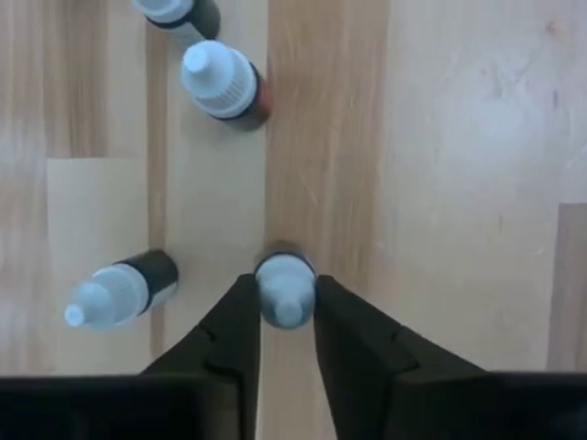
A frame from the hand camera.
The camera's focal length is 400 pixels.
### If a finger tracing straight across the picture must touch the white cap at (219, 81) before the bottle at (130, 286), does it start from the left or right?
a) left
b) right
b)

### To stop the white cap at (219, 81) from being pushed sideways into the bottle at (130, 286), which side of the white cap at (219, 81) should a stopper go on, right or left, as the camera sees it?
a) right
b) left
b)

